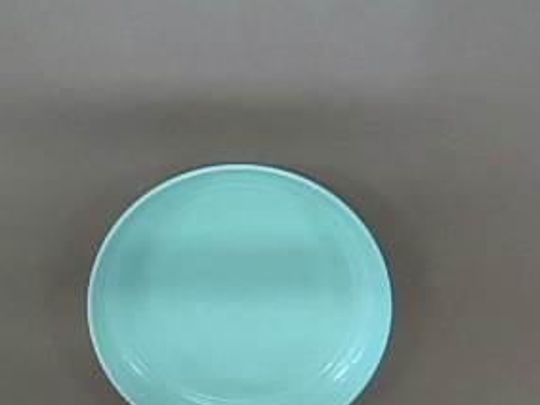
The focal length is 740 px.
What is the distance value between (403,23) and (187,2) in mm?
134

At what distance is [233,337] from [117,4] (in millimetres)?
230

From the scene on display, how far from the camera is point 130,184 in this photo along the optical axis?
48.1 cm

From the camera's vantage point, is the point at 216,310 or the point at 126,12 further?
the point at 216,310

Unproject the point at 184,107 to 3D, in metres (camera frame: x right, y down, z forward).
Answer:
(-0.055, -0.060, 0.470)

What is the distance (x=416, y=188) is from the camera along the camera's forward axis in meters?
0.49

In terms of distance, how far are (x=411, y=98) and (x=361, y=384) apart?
0.624 ft

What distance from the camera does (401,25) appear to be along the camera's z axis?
18.17 inches

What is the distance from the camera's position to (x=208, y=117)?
472mm

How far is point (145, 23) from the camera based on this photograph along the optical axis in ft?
1.50

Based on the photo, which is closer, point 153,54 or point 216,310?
point 153,54

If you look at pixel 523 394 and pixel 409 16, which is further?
pixel 523 394

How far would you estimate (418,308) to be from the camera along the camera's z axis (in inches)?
20.05

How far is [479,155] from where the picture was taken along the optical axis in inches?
19.06

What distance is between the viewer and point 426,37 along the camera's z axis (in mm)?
464

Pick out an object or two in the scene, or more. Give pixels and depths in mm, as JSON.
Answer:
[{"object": "green plate", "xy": [239, 304], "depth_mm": 498}]

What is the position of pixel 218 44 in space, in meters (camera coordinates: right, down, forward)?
(-0.032, -0.098, 0.461)

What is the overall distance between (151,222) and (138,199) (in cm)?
2.0
